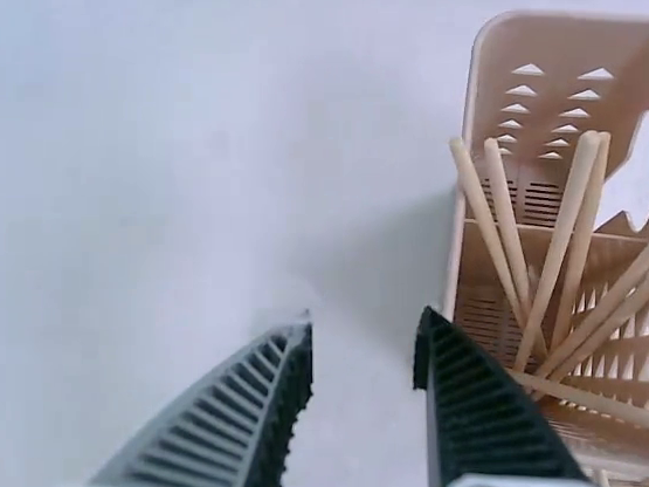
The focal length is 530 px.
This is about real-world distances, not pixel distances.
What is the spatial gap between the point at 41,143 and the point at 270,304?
8.83 inches

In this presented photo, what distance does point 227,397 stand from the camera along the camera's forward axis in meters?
0.100

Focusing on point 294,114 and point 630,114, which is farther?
point 294,114

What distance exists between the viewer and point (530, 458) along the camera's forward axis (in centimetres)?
8.4

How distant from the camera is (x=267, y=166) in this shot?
1.195 ft

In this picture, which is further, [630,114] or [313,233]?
[313,233]

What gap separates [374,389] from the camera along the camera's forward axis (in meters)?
0.318

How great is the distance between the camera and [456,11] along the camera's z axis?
0.356 m

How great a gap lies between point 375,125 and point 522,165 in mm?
98

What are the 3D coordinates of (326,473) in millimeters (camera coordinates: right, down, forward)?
(1, 135, 315)

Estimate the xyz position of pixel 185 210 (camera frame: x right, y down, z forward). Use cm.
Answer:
(-9.7, -2.3, 37.1)

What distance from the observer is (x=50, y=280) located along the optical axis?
1.259 ft

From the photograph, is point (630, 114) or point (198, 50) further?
point (198, 50)

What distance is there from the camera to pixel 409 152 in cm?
34.4

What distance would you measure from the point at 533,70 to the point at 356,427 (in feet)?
0.714

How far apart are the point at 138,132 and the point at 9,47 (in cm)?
14.9

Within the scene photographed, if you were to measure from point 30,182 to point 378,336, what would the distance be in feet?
0.935

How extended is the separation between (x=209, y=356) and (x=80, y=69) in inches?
9.76

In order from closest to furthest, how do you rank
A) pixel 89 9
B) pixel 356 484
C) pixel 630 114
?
1. pixel 630 114
2. pixel 356 484
3. pixel 89 9

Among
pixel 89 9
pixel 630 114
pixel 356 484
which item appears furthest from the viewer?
pixel 89 9

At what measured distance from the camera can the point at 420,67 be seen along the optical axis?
1.161ft

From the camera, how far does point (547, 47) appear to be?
0.204 metres

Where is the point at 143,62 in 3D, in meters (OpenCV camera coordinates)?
(-0.137, -0.137, 0.405)
